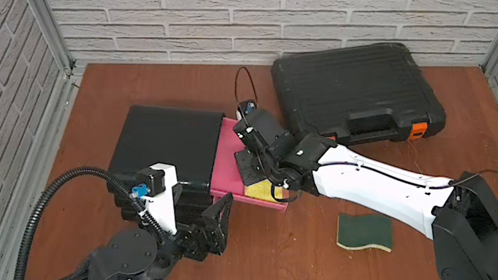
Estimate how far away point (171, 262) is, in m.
0.588
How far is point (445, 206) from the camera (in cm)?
50.8
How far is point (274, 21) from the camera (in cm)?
117.5
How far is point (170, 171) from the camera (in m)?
0.600
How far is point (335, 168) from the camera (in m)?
0.603
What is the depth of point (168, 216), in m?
0.595
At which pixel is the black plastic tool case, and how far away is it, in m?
(367, 92), 1.076 m
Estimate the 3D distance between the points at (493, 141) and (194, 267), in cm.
76.3
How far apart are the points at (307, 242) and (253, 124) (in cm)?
36.5
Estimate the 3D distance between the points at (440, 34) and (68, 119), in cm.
100.3
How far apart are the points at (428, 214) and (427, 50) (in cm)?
83.3
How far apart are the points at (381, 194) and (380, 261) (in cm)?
40.4
